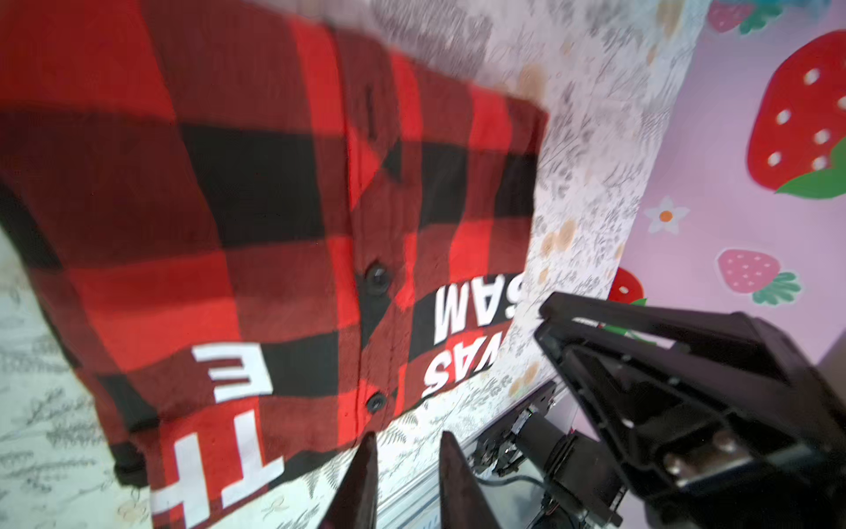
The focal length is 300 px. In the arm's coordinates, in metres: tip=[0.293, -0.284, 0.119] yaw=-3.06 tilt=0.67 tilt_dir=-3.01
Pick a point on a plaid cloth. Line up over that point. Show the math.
Plaid cloth: pixel (265, 197)
Where the gripper would land: (327, 346)
Gap right in the image ≈ -0.013 m
Gap up in the image ≈ 0.064 m
Image right, in the arm's axes = (cos(yaw), sin(yaw)) = (cos(-3.06), sin(-3.06)) = (-0.997, -0.082)
Image up, in the arm's axes = (-sin(yaw), cos(yaw)) = (0.082, -0.997)
Move = gap right × image right + gap up × image up = -0.013 × (-0.997, -0.082) + 0.064 × (0.082, -0.997) = (0.018, -0.063) m
Goal = tip + move = (0.293, -0.284) + (0.018, -0.063) = (0.311, -0.347) m
Distance to move = √(0.018² + (-0.063)²) = 0.066 m
Lined up to begin with (within 0.02 m)? 0.066 ≥ 0.02, so no
